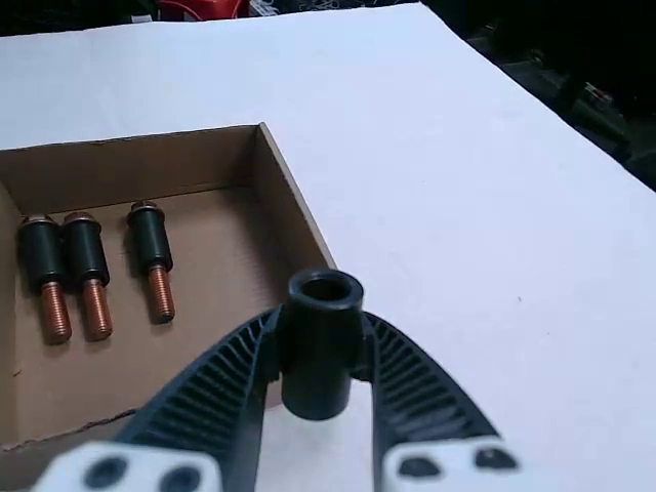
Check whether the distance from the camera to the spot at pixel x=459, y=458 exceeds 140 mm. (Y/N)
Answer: N
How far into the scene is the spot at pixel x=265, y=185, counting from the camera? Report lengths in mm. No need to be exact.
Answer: 283 mm
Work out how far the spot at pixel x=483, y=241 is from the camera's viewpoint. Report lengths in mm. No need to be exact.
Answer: 314 mm
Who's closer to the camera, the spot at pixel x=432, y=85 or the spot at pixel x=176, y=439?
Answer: The spot at pixel x=176, y=439
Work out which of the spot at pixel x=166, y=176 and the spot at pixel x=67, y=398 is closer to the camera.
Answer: The spot at pixel x=67, y=398
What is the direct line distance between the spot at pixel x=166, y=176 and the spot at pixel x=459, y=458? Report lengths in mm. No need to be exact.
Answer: 248 mm
